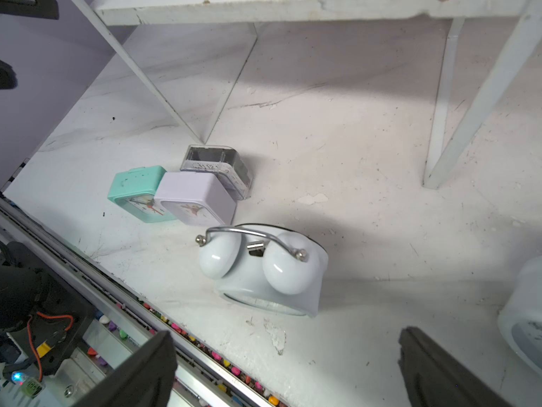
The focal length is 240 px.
Along the viewing direction, how far away is the small square clock @ (x=135, y=184)? No need to be exact. Answer: The camera is 25 cm from the small square clock @ (x=135, y=184).
side-to-side offset of the small square clock @ (x=135, y=184) from fingertips
No need to be exact. Answer: It's 16 cm to the left.
